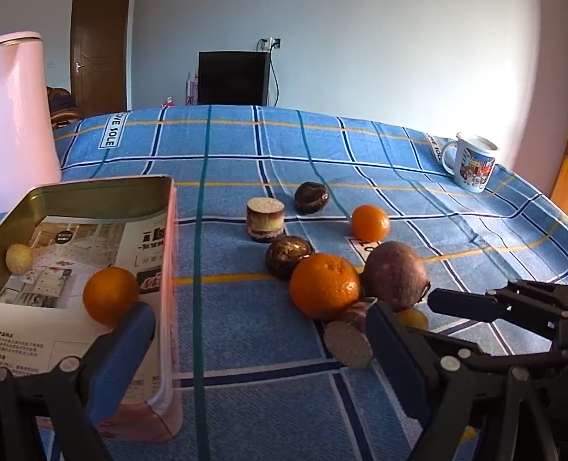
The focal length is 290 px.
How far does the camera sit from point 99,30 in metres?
2.584

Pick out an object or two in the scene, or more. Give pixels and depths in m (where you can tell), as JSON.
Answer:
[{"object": "tall pink kettle", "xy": [8, 120]}, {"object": "small yellow fruit", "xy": [18, 259], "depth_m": 0.146}, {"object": "pink tin box", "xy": [170, 263]}, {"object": "patterned mug", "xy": [473, 162], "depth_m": 0.435}, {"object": "purple-brown round fruit", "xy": [395, 275], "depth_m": 0.169}]

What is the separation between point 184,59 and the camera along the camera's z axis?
2271mm

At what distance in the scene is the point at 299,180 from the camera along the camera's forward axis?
36.5 cm

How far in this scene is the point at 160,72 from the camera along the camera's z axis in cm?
268.4

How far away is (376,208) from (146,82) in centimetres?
387.1

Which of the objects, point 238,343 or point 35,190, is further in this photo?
point 35,190

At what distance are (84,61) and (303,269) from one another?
4.442 metres

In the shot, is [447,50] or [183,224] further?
[447,50]

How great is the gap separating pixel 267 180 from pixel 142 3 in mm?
4164

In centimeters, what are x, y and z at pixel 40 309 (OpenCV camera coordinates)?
(-16.6, 5.6, 13.5)

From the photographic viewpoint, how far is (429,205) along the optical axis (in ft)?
1.183

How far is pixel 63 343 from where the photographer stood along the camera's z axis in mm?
124

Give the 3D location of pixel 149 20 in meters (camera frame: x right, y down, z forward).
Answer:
(-1.621, -2.660, 2.524)

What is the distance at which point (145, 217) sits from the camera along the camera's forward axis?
0.242 m

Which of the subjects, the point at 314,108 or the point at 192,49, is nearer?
the point at 314,108

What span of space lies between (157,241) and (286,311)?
4.66 inches

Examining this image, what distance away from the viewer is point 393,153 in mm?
485
